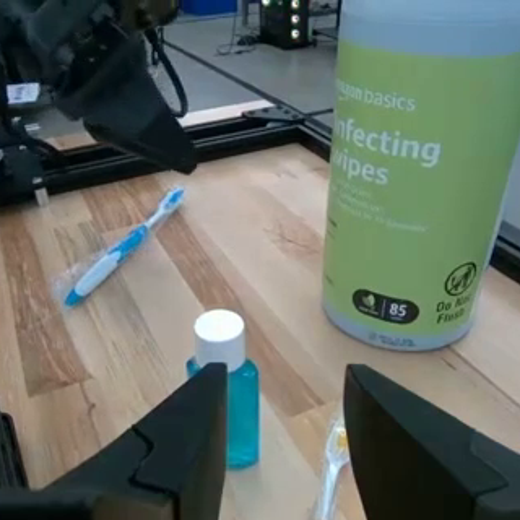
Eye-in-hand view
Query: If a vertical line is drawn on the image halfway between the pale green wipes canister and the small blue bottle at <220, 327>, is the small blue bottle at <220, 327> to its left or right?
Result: Left
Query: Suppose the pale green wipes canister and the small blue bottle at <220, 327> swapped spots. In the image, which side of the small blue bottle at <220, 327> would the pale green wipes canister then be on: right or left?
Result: Left
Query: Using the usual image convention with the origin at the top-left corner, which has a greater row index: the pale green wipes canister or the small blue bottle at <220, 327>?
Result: The small blue bottle
